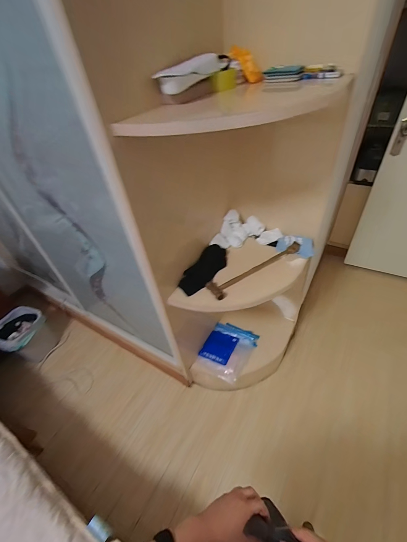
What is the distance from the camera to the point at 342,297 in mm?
1970

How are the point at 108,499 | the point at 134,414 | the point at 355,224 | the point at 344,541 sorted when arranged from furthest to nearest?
the point at 355,224 > the point at 134,414 > the point at 108,499 > the point at 344,541

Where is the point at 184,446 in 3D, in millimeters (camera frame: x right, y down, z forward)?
(-96, 894, 1269)

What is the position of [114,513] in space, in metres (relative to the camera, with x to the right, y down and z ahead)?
(-0.405, 1.103, 1.135)

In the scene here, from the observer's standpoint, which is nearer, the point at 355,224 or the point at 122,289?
the point at 122,289

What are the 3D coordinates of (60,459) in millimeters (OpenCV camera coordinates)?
(-745, 986, 1306)

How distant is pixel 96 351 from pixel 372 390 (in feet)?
5.656

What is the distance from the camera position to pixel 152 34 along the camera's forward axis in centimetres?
66.9

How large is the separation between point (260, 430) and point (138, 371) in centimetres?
82.0

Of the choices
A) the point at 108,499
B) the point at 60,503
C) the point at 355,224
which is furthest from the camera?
the point at 355,224

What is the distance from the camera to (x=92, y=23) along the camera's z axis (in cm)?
51.5

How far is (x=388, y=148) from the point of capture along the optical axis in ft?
4.722

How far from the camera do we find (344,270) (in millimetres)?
2028

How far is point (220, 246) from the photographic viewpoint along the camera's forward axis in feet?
3.589

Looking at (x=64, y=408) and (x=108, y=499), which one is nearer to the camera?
(x=108, y=499)

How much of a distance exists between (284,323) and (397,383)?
668 mm

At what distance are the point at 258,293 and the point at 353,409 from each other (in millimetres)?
877

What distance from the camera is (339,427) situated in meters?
1.226

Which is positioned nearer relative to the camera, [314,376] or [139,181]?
[139,181]

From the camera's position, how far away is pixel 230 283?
99.5 centimetres

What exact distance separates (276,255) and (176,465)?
111.8 cm

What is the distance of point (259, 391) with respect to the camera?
1.406 m

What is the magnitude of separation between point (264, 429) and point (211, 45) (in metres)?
1.624
